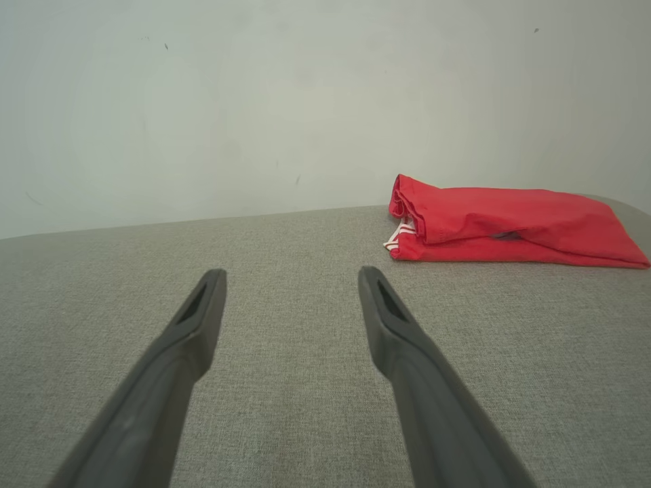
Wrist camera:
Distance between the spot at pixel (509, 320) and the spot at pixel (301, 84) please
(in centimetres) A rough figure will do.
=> About 46 cm.
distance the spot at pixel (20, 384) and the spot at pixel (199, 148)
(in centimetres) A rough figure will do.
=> About 45 cm.
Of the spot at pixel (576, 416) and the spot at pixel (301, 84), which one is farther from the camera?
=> The spot at pixel (301, 84).
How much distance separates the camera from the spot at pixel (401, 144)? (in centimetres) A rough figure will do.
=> About 57 cm.
